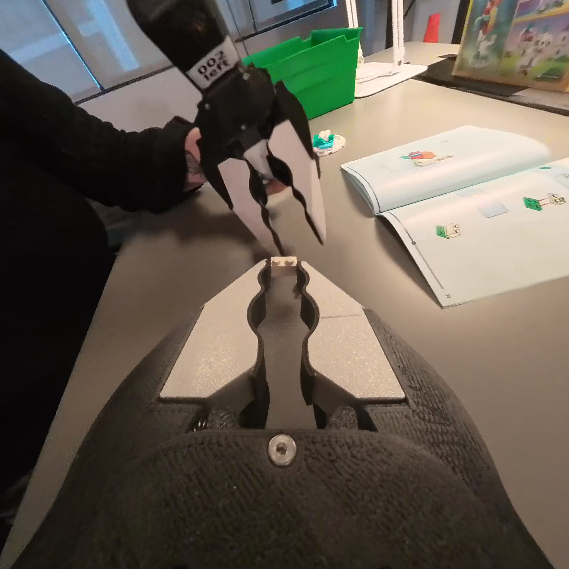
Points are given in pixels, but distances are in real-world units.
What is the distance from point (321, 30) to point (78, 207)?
58.6 centimetres

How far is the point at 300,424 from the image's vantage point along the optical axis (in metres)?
0.147

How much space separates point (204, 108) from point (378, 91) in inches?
17.63

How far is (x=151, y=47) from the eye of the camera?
2.137m

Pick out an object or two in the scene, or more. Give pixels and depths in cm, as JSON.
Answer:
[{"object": "set box", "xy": [508, 41], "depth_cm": 34.2}, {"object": "small white brick", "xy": [283, 264], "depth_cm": 14.5}, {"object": "green bin", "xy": [308, 76], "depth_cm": 42.0}, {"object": "open instruction booklet", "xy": [462, 215], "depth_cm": 20.1}]

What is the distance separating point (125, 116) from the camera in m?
2.356

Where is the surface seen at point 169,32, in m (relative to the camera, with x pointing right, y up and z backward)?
(-0.067, 0.147, -0.139)

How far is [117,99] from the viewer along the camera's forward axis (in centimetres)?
226.5

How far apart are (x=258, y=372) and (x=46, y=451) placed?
0.220 m

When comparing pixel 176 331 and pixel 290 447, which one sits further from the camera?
pixel 176 331

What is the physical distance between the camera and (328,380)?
0.224 ft

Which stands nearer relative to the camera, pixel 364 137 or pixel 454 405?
pixel 454 405

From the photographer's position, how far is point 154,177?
12.74 inches

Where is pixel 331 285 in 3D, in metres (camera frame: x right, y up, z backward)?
(0.022, 0.000, -0.109)

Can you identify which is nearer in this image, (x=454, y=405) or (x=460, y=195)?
(x=454, y=405)

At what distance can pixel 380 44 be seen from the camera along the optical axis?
211.7 cm

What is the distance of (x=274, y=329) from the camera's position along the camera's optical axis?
0.194 m

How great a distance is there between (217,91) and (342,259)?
181mm
